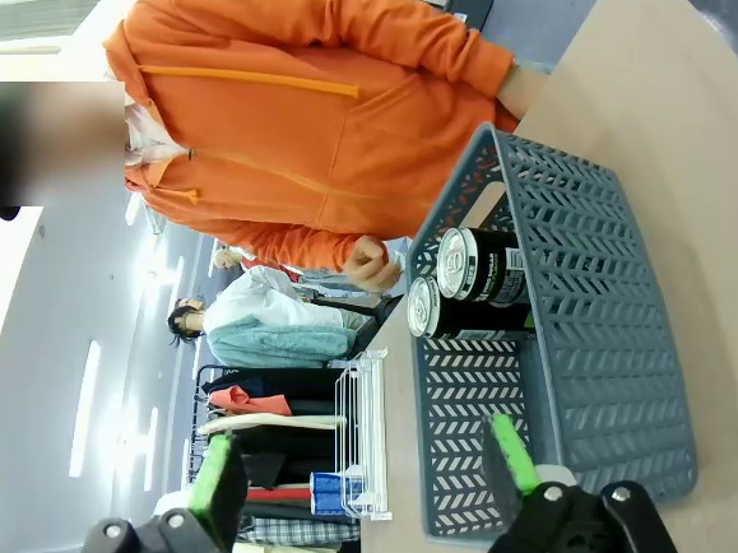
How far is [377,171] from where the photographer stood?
66.1cm

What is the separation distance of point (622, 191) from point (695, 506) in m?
0.276

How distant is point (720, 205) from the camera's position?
0.885ft

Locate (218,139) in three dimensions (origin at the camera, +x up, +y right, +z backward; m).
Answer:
(0.194, -0.212, -0.616)

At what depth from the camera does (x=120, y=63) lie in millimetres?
536

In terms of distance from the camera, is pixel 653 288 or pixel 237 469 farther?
pixel 653 288

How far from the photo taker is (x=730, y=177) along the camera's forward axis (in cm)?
25.8

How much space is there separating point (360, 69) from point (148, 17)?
31.5 cm

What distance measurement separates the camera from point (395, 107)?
622 millimetres

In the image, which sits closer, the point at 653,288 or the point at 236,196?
the point at 653,288

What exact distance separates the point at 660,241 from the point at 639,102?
0.449 ft

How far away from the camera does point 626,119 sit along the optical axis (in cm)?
38.5

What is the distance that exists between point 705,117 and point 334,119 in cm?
47.0

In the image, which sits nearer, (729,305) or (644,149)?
(729,305)

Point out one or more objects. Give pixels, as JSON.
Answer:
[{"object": "basket", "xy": [602, 382]}]

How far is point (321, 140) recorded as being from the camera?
635mm

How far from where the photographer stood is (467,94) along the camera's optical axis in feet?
2.115

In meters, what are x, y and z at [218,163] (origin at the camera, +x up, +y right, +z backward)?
(0.168, -0.224, -0.655)
